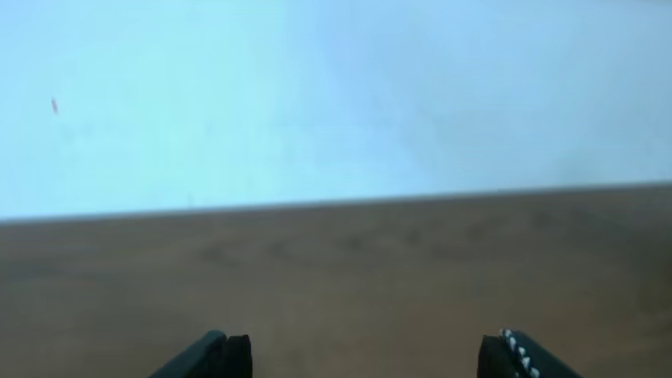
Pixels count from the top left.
Which is nearer in depth, the surface at column 498, row 23 or the surface at column 269, row 329?
surface at column 269, row 329
Identify whichever of the surface at column 204, row 38 and the surface at column 530, row 117 lies farther from the camera.
surface at column 530, row 117
does the camera sit more than 300mm from the surface at column 159, row 98
yes
Please report the distance between the lens and the surface at column 94, row 320. Report lengths in millimeters.
523
